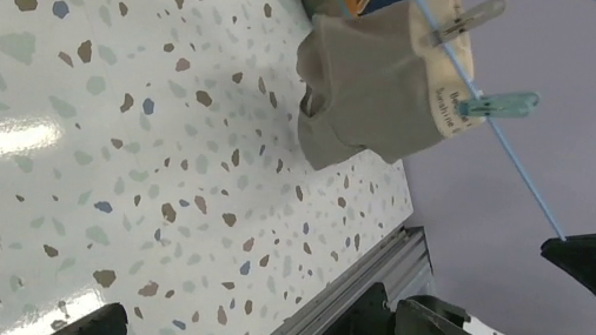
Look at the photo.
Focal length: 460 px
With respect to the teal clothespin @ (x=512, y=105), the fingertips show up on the left side of the frame.
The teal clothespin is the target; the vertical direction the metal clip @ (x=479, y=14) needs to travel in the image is down.
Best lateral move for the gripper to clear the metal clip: left.
